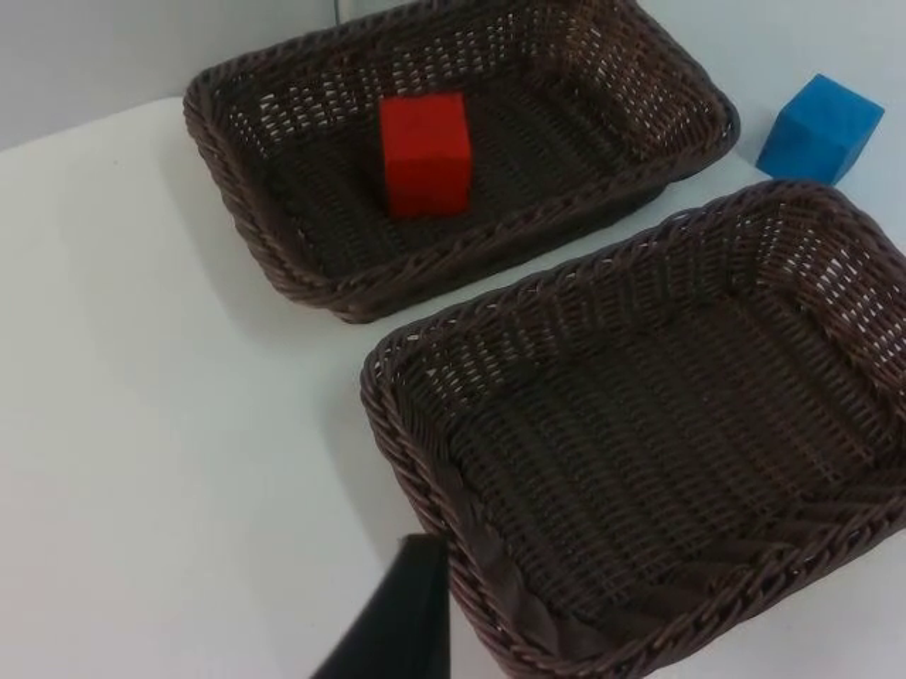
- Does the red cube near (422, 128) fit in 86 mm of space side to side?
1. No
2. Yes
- 2. Yes
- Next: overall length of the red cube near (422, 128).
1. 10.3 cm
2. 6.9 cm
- 2. 6.9 cm
